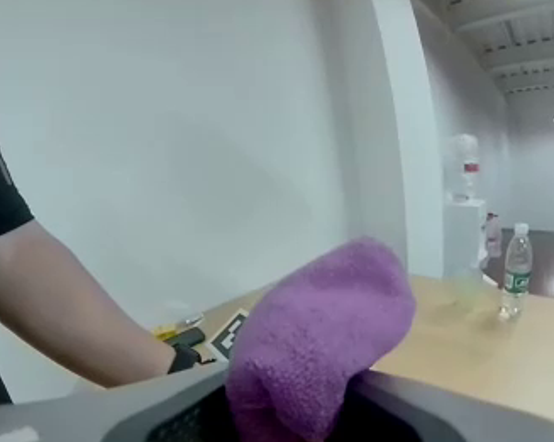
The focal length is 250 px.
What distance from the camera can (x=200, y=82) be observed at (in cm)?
85.1

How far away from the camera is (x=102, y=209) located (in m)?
0.696

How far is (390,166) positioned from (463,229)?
0.855 meters

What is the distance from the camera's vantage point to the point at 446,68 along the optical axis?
2.348 metres

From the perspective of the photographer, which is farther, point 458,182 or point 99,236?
point 458,182

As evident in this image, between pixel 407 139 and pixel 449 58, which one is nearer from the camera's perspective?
pixel 407 139

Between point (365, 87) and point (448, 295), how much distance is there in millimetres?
1037

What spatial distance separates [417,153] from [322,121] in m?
0.531

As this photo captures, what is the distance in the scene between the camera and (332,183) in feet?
4.015

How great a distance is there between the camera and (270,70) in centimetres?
100.7

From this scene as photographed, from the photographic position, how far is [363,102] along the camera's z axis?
1199 millimetres

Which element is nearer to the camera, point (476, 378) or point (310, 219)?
point (476, 378)

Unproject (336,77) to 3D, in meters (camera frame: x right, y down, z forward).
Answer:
(0.297, -0.748, 1.224)

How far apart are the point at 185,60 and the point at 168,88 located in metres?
0.132

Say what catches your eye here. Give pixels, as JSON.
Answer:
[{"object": "purple cloth", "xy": [305, 348]}]

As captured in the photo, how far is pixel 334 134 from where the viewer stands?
122.4 centimetres

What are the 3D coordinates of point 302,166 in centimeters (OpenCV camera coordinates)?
(11.0, -24.0, 111.7)

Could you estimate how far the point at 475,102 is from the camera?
288.7 cm
